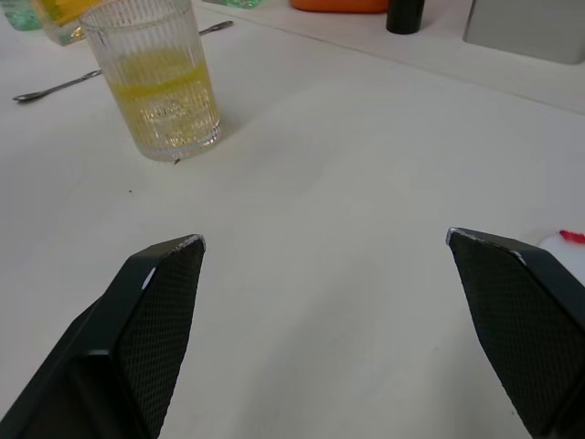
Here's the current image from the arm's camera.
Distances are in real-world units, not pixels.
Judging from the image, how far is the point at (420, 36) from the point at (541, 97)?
15.0 cm

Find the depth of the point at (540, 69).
30.8 cm

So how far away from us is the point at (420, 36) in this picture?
37.3 cm

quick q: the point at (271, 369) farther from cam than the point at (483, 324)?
yes

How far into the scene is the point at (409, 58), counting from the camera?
33.8 cm

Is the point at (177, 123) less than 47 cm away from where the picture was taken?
yes

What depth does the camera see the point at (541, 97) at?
27.4 cm

